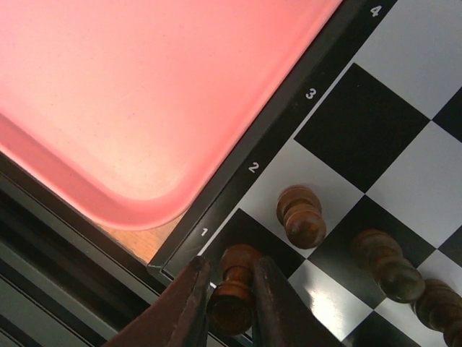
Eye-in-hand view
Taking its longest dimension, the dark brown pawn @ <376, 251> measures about three centimetres.
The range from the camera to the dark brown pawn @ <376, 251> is nine centimetres.
